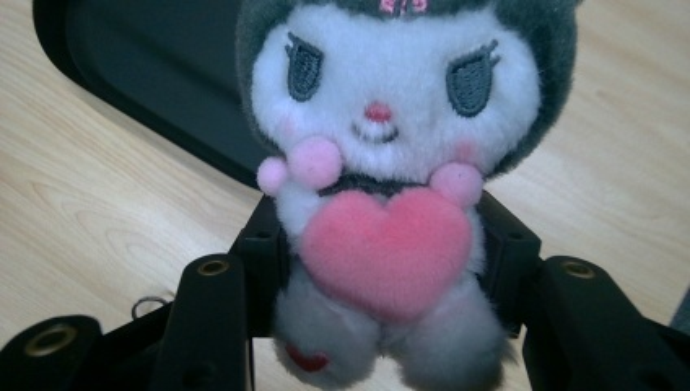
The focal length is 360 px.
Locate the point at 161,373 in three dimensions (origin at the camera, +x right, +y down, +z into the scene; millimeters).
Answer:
(-25, 24, 47)

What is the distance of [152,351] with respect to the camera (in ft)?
0.210

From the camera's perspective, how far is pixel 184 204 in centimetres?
28.1

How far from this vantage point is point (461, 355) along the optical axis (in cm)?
7.1

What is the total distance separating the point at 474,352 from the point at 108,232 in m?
0.303

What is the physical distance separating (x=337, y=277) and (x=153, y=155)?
0.266 metres

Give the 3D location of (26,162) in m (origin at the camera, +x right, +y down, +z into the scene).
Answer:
(-0.263, -0.027, 0.291)

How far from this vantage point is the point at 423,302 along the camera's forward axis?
0.072 metres

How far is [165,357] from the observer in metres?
0.050

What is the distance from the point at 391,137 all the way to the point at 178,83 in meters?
0.271

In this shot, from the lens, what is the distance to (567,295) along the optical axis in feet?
0.203

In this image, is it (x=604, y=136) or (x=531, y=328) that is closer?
(x=531, y=328)

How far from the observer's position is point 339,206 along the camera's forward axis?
2.96 inches

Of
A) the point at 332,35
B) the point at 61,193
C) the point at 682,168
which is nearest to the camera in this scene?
the point at 332,35

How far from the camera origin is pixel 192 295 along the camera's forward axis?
0.063 metres

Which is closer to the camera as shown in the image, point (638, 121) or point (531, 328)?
point (531, 328)

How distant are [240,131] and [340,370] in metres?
0.239
